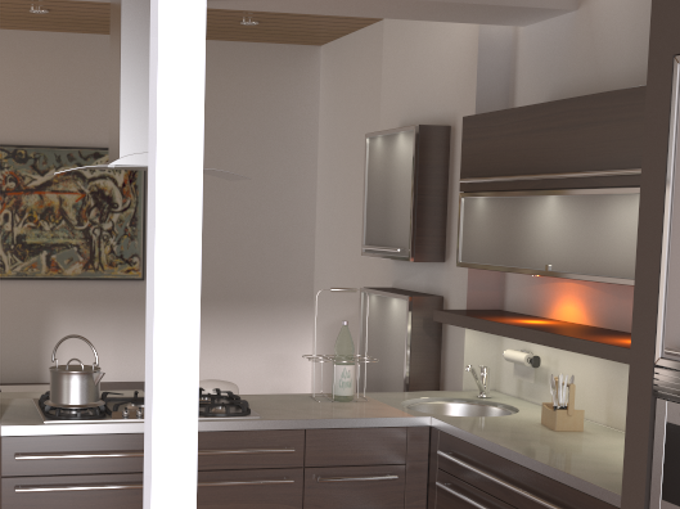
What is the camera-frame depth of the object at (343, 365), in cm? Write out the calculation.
Opposite edges: (344, 321), (344, 400)
True size across the line of sight ≈ 32.0 cm
Apparent size = 400 - 321 = 79 px
Focal length ≈ 1140 px
Depth = focal length * true size / apparent size = 1140 * 32.0 / 79 = 461.8 cm
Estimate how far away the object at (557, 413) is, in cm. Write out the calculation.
Opposite edges: (562, 374), (562, 431)
True size across the line of sight ≈ 20.5 cm
Apparent size = 431 - 374 = 57 px
Depth = focal length * true size / apparent size = 1140 * 20.5 / 57 = 410.0 cm
